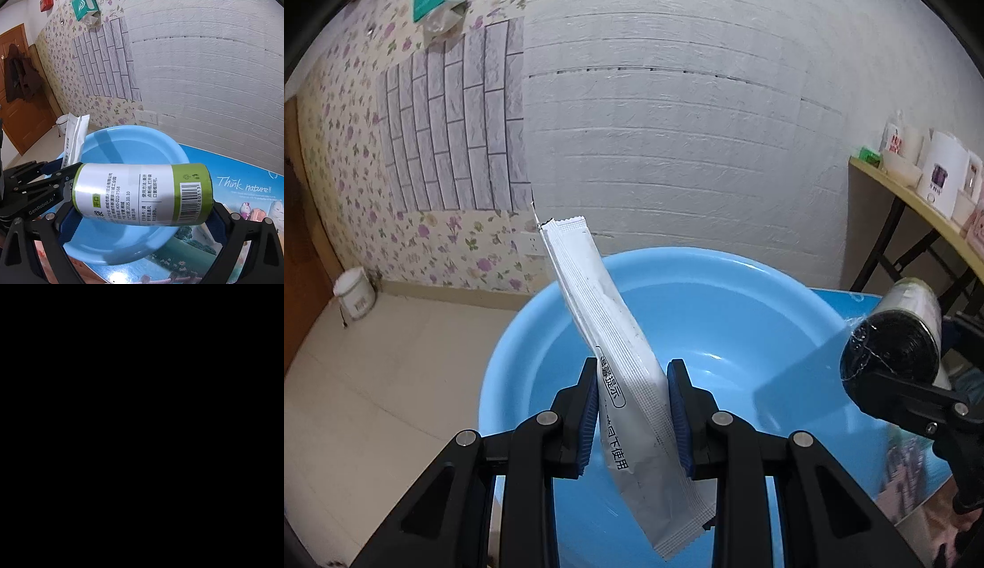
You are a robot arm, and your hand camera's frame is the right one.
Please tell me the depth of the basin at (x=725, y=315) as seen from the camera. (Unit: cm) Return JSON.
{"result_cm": 23.9}
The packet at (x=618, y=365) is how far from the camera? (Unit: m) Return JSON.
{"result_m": 0.114}
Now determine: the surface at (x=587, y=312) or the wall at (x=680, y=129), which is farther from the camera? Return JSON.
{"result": "wall at (x=680, y=129)"}
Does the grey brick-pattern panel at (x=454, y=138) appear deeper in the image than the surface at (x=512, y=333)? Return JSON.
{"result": true}
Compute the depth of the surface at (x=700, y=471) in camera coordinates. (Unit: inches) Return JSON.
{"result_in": 2.4}
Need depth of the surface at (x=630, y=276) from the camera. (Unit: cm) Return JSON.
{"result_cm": 22.5}
